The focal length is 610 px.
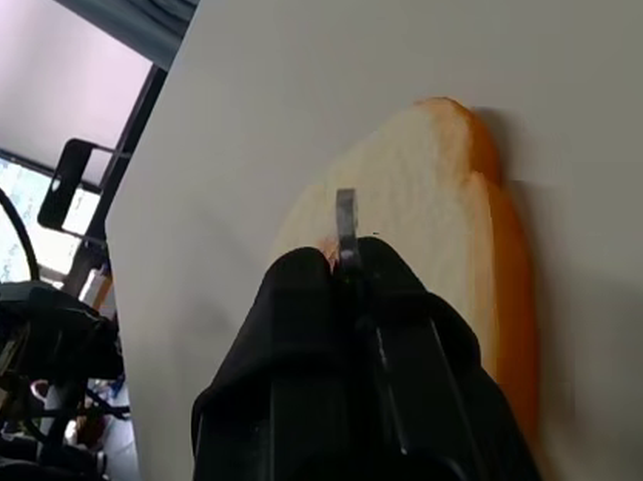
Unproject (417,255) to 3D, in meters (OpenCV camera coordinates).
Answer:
(0.024, 0.004, 0.154)

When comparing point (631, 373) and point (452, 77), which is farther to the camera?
point (452, 77)

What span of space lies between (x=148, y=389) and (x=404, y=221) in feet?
0.729

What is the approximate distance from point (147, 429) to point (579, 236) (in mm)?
250

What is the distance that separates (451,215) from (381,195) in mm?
32

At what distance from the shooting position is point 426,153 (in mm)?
164

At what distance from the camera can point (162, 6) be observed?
1.235 meters

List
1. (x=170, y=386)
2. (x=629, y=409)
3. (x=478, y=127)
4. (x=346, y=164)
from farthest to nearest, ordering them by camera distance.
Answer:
(x=170, y=386)
(x=346, y=164)
(x=478, y=127)
(x=629, y=409)

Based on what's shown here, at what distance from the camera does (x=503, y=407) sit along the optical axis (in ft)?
0.224

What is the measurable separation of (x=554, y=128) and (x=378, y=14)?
0.121m

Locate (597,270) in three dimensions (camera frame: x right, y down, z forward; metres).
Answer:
(0.054, 0.006, 0.124)

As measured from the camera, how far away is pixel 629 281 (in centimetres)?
11.8

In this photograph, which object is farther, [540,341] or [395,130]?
[395,130]

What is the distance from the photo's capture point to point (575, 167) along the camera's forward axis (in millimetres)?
137

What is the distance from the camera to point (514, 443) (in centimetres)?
6.5

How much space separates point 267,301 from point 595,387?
7.2 centimetres

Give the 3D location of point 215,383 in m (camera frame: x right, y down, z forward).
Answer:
(-0.012, 0.016, 0.069)

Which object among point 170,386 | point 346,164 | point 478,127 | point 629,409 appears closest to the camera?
point 629,409

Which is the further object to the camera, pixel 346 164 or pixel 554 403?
pixel 346 164

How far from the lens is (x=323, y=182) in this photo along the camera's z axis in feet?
0.698

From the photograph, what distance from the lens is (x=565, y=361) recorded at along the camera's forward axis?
0.123 m

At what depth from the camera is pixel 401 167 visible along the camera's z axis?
172 mm

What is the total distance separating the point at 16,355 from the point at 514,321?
0.232m
